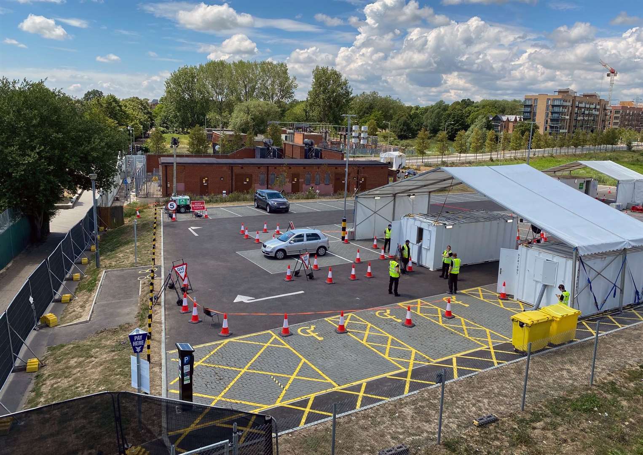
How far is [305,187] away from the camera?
48.1 metres

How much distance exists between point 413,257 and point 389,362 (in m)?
10.8

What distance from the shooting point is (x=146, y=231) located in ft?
100

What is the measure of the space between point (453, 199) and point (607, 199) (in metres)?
14.9

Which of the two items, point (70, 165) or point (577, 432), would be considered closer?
point (577, 432)

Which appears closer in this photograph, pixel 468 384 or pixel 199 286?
pixel 468 384

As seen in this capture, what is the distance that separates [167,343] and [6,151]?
1803 cm

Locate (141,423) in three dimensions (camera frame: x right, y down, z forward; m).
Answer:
(-2.91, 3.16, 7.89)

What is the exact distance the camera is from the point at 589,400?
11.7 m

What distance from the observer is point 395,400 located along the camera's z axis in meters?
11.5

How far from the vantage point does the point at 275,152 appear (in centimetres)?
6200

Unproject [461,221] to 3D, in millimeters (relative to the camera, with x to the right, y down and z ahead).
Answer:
(6673, -292, 23359)

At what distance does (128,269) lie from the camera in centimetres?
2278

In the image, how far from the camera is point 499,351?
1451 centimetres

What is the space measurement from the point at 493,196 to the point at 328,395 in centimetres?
1143

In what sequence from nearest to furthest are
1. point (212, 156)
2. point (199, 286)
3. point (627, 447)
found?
point (627, 447) < point (199, 286) < point (212, 156)

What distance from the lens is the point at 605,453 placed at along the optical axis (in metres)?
9.77

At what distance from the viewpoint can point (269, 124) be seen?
246 ft

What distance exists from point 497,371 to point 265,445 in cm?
753

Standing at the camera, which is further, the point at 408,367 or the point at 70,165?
the point at 70,165

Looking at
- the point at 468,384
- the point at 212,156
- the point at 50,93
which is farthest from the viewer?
the point at 212,156

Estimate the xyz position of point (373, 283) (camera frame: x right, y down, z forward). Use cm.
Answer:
(221, 239, 2077)

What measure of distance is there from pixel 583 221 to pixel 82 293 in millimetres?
20114
